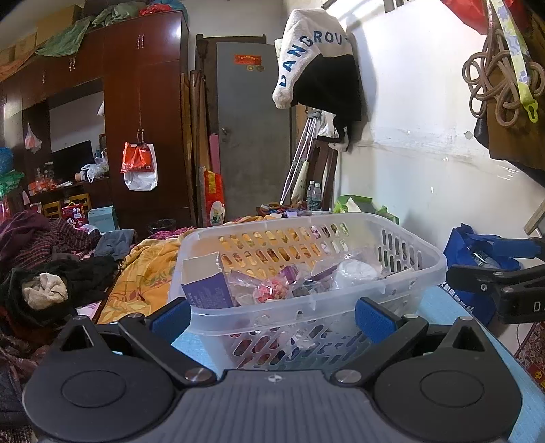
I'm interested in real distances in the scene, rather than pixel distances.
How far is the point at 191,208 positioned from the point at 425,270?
2.384 m

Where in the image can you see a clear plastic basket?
[307, 239]

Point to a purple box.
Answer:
[208,286]

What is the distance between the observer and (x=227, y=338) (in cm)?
20.0

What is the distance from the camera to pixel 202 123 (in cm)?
233.9

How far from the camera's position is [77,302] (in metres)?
0.759

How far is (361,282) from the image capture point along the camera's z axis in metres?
0.210

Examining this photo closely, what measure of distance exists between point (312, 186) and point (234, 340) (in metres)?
1.533

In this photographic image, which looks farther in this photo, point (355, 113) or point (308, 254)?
point (355, 113)

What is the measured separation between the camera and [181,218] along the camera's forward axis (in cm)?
234.0

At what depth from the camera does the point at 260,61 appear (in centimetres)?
214.9

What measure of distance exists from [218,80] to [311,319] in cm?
267.9

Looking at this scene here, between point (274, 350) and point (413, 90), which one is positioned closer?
point (274, 350)

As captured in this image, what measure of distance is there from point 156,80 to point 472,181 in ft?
7.923

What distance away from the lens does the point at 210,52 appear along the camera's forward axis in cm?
211.6

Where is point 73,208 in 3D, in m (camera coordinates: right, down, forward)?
(-1.907, -0.322, 1.865)

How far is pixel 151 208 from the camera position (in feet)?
7.320

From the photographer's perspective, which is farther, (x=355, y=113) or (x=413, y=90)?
(x=355, y=113)

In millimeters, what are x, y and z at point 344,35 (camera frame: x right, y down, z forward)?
(417, -1186, 1052)
